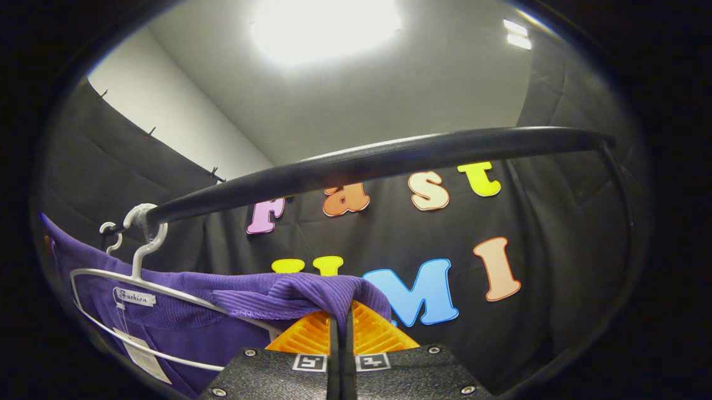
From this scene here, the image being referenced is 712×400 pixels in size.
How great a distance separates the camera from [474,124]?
2113 millimetres

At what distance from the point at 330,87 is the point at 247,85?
909 millimetres

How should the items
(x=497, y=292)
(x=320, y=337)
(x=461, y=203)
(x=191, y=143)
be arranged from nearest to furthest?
(x=320, y=337) → (x=497, y=292) → (x=461, y=203) → (x=191, y=143)

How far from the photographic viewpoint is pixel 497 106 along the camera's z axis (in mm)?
1764

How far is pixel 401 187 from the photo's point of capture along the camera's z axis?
2.827ft

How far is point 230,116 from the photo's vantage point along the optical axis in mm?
1970

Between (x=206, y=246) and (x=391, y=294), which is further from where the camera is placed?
(x=206, y=246)

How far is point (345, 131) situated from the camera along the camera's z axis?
2.356 m

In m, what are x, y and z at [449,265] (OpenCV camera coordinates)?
(0.320, 0.246, 0.604)

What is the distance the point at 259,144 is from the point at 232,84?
3.521ft

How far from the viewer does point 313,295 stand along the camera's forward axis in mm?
113

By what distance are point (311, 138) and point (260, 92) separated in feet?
3.119

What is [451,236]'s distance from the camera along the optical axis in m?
0.670

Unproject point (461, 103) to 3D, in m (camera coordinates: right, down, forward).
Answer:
(1.234, -1.258, 1.850)

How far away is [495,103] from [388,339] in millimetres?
2734

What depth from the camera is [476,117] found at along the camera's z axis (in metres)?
1.991

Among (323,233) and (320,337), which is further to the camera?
(323,233)

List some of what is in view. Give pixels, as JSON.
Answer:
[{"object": "black clothes rail", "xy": [378, 161]}]
